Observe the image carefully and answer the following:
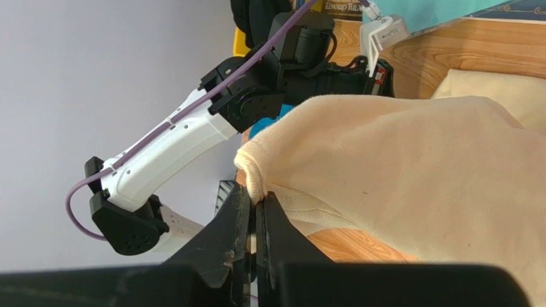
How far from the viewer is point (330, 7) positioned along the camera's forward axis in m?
0.693

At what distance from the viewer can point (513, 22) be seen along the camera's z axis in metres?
0.455

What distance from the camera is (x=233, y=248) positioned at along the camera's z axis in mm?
87

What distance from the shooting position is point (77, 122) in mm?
835

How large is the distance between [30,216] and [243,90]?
669 mm

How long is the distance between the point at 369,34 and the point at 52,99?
2.148 feet

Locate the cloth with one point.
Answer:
(468, 185)

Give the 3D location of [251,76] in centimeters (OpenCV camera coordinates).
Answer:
(-2.6, -9.1, 46.3)

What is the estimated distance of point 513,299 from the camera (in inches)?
1.31

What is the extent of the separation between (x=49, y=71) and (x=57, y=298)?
2.882 feet

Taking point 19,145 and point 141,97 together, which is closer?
point 19,145

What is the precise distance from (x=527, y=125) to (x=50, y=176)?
2.850 ft

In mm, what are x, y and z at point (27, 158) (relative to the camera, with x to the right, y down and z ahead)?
(-517, 12, 803)

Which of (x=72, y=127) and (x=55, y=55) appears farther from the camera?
(x=72, y=127)

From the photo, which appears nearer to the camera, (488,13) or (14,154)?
(488,13)

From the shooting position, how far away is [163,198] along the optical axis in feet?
3.344

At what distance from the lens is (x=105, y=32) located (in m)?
0.807

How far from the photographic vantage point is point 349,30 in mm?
673
